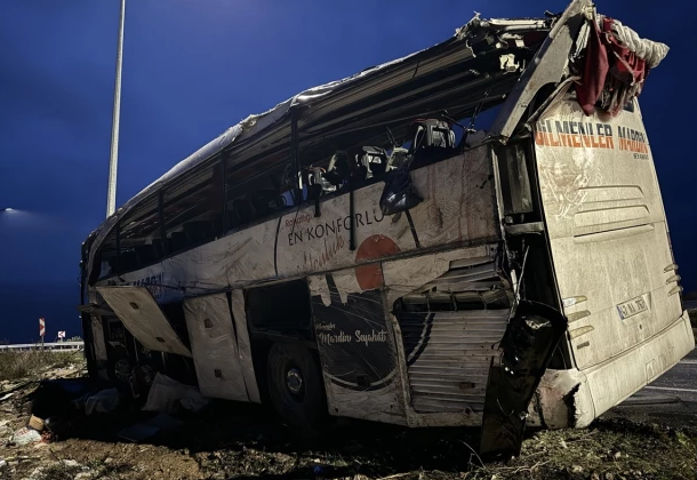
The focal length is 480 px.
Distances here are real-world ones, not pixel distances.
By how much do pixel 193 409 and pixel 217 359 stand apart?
1090mm

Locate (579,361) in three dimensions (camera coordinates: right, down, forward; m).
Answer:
(1.46, 0.77, 3.04)

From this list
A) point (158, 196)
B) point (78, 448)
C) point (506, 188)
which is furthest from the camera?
point (158, 196)

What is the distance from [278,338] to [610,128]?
370 cm

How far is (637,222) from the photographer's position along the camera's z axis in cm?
410

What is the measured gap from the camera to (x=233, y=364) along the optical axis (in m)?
5.80

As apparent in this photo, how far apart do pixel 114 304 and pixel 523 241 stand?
642 centimetres

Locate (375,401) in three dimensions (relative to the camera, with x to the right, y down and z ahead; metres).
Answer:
(0.22, 1.35, 4.02)

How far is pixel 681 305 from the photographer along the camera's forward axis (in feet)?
15.1

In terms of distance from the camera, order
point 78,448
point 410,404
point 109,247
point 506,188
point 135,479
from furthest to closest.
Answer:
point 109,247, point 78,448, point 135,479, point 410,404, point 506,188

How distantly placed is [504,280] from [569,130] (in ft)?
4.21

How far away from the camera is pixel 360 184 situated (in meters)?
4.08

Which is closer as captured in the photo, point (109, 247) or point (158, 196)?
point (158, 196)

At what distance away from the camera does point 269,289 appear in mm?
5364

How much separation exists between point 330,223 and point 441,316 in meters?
1.39

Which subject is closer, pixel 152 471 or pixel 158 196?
pixel 152 471

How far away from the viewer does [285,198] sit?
16.8 ft

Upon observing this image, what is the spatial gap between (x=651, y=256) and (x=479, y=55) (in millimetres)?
2334

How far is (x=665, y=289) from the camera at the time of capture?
14.1 feet

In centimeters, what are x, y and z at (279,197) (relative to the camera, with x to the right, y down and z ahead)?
(-76, -47, 530)

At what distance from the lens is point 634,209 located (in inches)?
161

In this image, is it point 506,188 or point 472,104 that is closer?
point 506,188

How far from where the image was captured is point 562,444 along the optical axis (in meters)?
3.67
